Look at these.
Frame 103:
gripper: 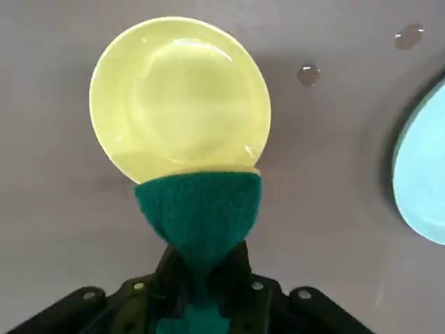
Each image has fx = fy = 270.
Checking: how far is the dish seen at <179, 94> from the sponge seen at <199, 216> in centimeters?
approx. 11.6 cm
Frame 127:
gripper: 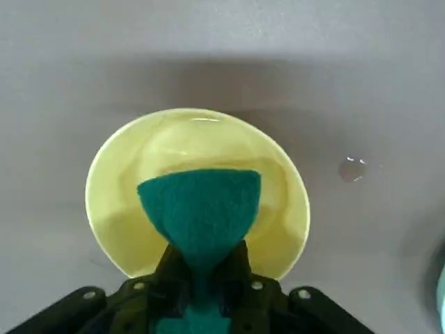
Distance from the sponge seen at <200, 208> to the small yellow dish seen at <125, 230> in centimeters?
approx. 6.5 cm
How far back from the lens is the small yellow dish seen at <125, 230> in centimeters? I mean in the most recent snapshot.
approx. 16.6 cm
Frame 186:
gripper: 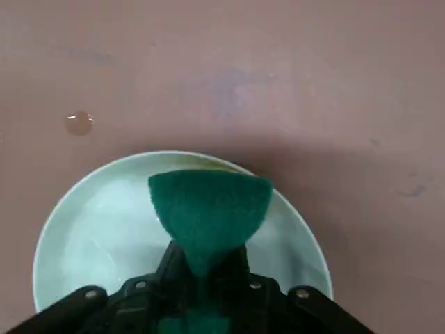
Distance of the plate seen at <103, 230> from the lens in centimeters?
approx. 17.6 cm
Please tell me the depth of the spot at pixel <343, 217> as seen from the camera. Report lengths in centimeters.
approx. 16.2 cm
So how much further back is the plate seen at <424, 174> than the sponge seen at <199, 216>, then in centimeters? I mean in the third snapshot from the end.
approx. 10.8 cm
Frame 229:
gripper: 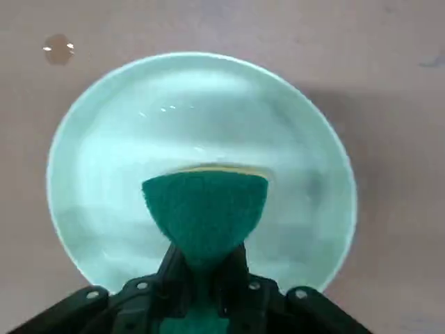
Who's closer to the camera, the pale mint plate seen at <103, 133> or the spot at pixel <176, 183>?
the spot at pixel <176, 183>
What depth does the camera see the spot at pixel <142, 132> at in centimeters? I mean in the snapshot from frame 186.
approx. 16.8 cm
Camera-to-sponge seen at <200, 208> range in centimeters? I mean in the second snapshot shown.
approx. 12.9 cm
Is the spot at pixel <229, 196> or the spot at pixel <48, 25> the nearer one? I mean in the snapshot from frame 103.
the spot at pixel <229, 196>
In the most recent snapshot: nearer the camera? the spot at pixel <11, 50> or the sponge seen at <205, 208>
the sponge seen at <205, 208>
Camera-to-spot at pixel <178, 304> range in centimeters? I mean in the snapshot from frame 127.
approx. 10.3 cm
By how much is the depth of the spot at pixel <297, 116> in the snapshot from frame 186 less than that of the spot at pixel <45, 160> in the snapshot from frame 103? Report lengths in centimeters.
8.7 cm
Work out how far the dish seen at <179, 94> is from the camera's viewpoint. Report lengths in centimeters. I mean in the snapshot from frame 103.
approx. 20.7 cm
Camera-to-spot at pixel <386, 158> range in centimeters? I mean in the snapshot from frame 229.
approx. 15.6 cm
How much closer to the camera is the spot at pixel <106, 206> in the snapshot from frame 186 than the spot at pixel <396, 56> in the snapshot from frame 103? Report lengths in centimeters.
2.7 cm
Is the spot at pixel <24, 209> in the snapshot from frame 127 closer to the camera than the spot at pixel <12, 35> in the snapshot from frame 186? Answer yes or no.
no
